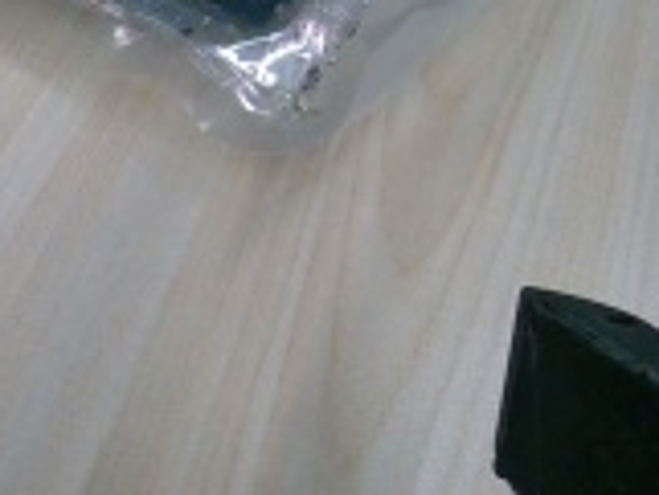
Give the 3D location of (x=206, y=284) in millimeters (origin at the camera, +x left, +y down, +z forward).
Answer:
(22, 7, 159)

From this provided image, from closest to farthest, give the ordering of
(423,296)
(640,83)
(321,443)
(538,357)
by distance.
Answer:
(538,357) → (321,443) → (423,296) → (640,83)

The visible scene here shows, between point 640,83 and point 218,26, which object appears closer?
point 218,26

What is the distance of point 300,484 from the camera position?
0.465 ft

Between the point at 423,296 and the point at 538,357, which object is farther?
the point at 423,296

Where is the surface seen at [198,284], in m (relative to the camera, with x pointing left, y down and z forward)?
(0.024, 0.007, 0.158)

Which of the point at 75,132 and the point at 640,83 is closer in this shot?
the point at 75,132

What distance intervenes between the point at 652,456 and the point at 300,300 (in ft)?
0.28

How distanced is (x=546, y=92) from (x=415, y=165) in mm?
37

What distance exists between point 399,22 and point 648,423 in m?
0.14

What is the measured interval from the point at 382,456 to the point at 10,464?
6.0cm

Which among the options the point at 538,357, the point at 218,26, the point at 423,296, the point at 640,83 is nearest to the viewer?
the point at 538,357

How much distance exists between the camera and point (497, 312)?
168mm

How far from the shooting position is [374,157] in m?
0.18

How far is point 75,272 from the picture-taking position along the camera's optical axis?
0.15m

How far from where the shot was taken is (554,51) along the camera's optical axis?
21.0 centimetres

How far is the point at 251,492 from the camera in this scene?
139 millimetres

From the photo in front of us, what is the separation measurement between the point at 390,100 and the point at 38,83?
0.239ft

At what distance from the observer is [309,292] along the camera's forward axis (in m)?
0.16

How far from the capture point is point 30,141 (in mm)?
168

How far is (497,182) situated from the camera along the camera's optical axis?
18.6 cm

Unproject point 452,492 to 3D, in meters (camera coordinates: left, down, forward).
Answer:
(-0.019, 0.039, 0.147)

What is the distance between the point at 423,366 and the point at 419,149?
4.9 centimetres
